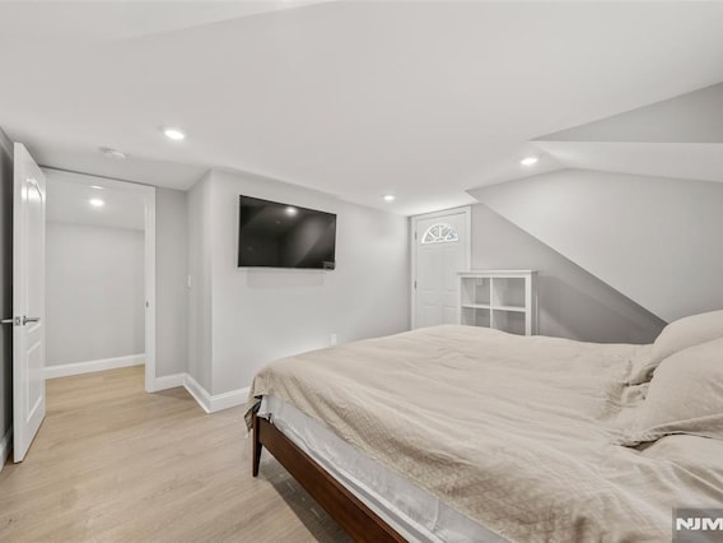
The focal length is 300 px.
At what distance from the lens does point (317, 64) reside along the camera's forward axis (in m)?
1.40

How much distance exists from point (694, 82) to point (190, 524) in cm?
334

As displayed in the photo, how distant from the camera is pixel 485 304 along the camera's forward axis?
12.9ft

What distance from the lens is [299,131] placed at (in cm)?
205

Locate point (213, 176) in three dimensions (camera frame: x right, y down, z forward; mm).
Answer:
(-1389, -883, 2759)

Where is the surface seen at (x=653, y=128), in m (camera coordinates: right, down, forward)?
(1.62, -0.80, 1.79)

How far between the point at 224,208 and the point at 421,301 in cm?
306

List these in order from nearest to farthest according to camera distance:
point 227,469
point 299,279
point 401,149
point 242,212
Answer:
1. point 227,469
2. point 401,149
3. point 242,212
4. point 299,279

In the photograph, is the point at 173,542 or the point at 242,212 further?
the point at 242,212

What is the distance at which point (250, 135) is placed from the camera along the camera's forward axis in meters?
2.09

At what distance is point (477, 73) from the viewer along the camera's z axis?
1484mm

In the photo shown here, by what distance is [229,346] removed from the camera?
9.40 ft

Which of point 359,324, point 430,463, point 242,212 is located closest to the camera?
point 430,463

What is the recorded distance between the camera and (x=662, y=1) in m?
1.13

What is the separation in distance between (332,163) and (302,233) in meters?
0.97

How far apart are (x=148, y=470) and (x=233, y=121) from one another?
2.29m

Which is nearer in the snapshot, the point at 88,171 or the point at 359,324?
the point at 88,171

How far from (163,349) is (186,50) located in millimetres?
3085

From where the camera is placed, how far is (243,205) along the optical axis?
291 cm

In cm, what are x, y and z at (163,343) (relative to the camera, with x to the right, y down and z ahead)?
(-222, 80, 329)

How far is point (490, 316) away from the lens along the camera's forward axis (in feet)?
11.9

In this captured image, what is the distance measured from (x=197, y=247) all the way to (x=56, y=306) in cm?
230

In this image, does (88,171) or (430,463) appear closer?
(430,463)
